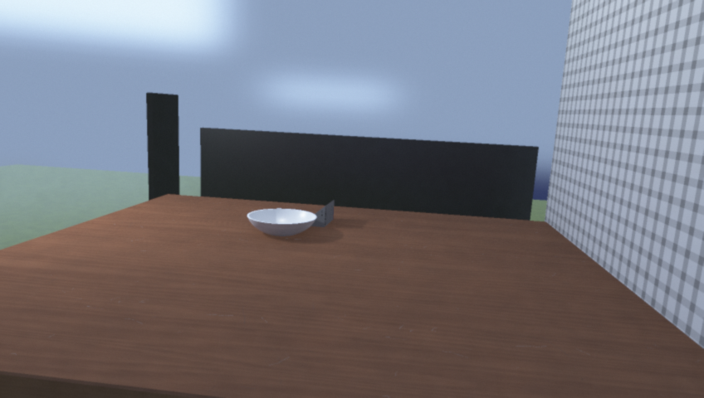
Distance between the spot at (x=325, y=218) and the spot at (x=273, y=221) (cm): 11
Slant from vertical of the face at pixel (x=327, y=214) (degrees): 0
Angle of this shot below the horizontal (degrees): 10
